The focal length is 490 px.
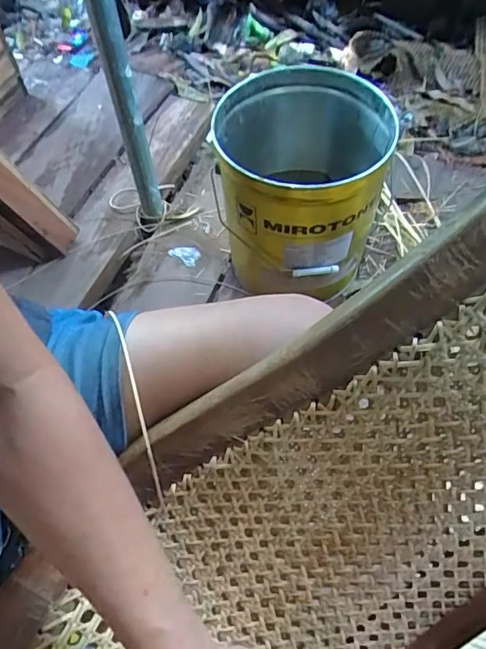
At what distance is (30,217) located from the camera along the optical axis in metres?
0.964

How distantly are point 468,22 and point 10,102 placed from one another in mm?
1611

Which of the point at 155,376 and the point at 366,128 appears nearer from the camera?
the point at 155,376

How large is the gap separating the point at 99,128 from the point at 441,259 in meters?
1.246

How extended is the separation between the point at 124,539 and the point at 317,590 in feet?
0.608

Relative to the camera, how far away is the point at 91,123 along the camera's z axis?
1.348 meters

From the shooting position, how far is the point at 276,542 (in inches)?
15.30

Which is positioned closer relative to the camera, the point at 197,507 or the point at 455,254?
the point at 455,254

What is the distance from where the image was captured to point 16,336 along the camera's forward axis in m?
0.275

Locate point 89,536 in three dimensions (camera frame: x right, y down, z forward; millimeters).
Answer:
(-91, 125, 291)

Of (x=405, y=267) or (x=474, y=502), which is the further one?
(x=474, y=502)

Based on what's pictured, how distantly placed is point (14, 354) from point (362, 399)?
21.6cm

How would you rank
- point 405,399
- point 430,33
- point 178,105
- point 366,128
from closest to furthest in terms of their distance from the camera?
point 405,399, point 366,128, point 178,105, point 430,33

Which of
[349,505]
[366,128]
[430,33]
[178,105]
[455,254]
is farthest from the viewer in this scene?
[430,33]

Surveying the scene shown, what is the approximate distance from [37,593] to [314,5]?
228.2 centimetres

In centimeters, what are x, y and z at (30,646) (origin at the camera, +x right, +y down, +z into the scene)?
(-16.5, 25.0, 38.4)

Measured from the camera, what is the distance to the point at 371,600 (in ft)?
1.305

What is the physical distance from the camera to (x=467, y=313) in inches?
11.84

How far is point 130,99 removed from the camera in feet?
3.092

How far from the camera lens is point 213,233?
1.143 m

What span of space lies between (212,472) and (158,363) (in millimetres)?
96

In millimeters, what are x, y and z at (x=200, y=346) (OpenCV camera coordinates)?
(-34, 18, 399)

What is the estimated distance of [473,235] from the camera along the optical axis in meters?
0.292
